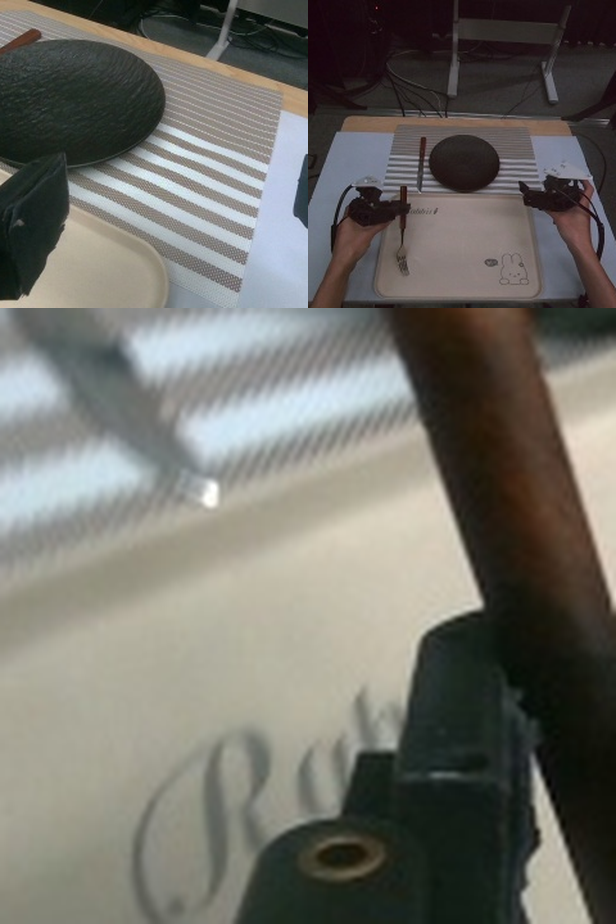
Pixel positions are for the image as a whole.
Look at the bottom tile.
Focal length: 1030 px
Input: I want to know how far the fork @ (542,632) is from the point at (106,576). Measure in centimetres.
Output: About 10.6 centimetres
Input: From the viewpoint of this shot, is the fork @ (542,632) under 20 centimetres away? Answer yes or no.
Output: Yes
Input: Need to know the nearer one: the point at (523,495) or the point at (106,576).
Output: The point at (523,495)
